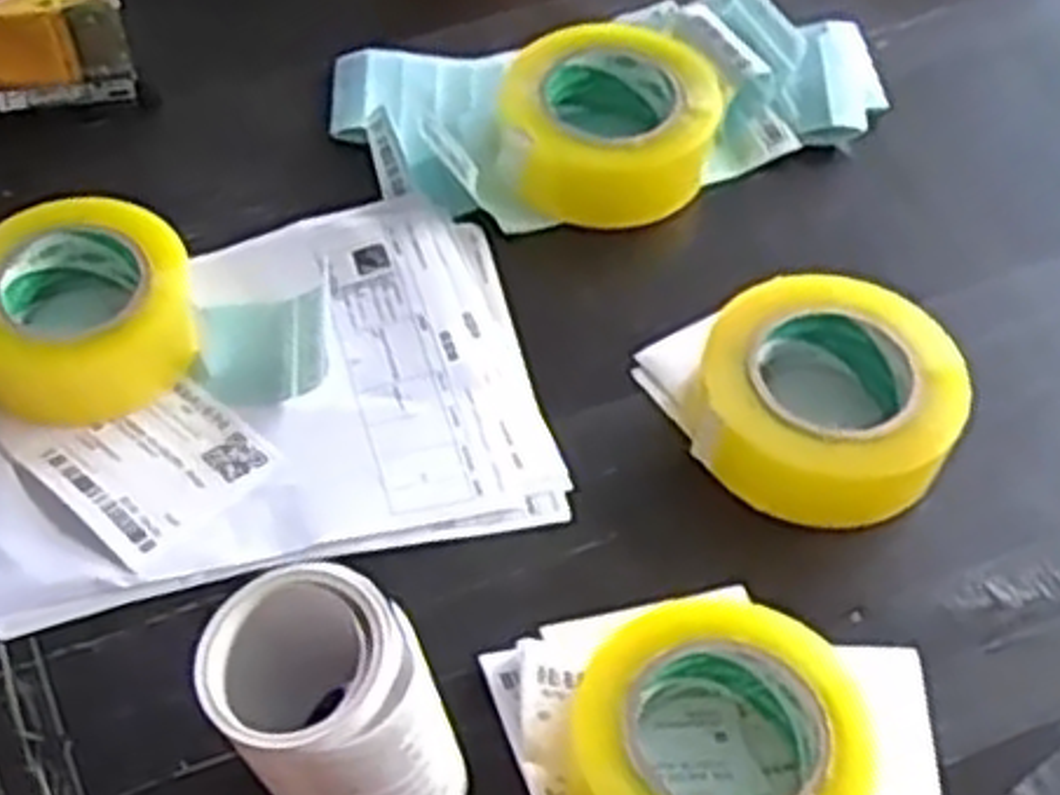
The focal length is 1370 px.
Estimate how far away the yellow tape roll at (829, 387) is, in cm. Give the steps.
Opposite edges: (686, 401), (973, 401)
Physical size ≈ 14.5 cm
Size in the image = 973 - 686 = 287 px
Depth = focal length · physical size / size in the image = 1370 · 14.5 / 287 = 69.2 cm
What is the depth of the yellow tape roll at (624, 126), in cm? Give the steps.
Opposite edges: (495, 123), (723, 123)
Physical size ≈ 13.6 cm
Size in the image = 723 - 495 = 228 px
Depth = focal length · physical size / size in the image = 1370 · 13.6 / 228 = 81.7 cm
